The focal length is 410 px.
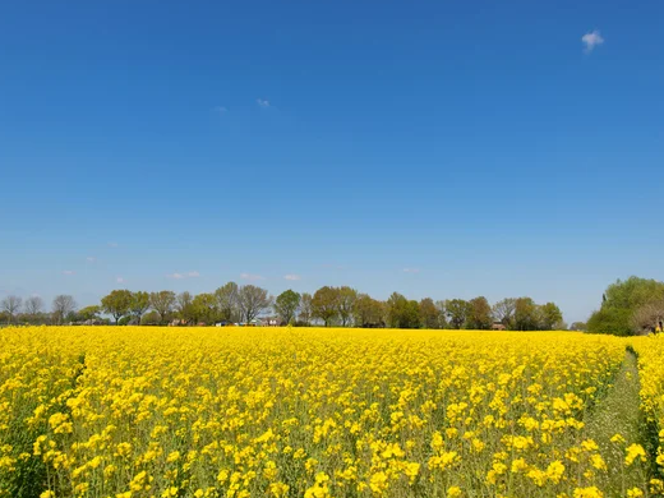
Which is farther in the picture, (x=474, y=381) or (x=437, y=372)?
(x=437, y=372)

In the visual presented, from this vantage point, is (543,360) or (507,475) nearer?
(507,475)

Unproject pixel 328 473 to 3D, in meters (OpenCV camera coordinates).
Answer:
(-0.04, 3.30, 6.04)

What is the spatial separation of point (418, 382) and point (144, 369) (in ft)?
25.6

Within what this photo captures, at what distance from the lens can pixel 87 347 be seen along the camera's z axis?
17.4m

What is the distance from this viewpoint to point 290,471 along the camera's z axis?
6429 millimetres

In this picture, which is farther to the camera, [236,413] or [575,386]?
[575,386]

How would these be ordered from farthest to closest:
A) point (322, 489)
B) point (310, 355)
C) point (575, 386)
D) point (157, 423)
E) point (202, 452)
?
point (310, 355) > point (575, 386) > point (157, 423) > point (202, 452) > point (322, 489)

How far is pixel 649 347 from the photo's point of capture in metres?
16.3

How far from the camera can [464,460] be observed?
19.3ft

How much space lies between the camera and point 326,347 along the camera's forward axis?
56.3 ft

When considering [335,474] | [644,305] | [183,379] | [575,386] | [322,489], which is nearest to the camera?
[322,489]

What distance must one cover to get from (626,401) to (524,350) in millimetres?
3913

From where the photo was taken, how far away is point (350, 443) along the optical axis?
6990 mm

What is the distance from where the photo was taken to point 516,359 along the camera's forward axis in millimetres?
13509

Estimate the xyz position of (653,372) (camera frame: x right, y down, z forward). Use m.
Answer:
(7.64, 2.94, 9.48)

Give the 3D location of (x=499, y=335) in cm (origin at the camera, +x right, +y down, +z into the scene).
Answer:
(1283, 662, 3086)

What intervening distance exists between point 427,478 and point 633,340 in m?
36.5

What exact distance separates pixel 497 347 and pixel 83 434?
44.4 ft

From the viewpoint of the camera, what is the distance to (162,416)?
797cm

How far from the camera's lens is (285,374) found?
1181 cm

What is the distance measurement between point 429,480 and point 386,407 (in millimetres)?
4706

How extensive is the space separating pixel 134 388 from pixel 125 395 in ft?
2.94
